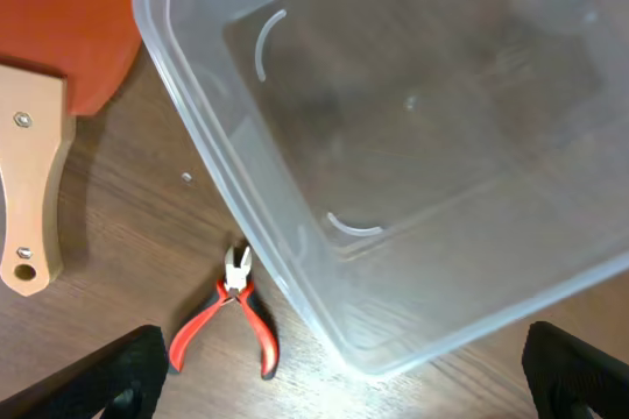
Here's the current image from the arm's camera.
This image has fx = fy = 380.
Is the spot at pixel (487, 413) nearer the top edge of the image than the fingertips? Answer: no
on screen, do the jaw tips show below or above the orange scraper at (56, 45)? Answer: below
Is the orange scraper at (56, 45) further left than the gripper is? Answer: yes
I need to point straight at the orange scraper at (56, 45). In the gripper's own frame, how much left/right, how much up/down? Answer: 143 millimetres left; 64 millimetres up
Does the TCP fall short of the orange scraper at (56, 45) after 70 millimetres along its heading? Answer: yes
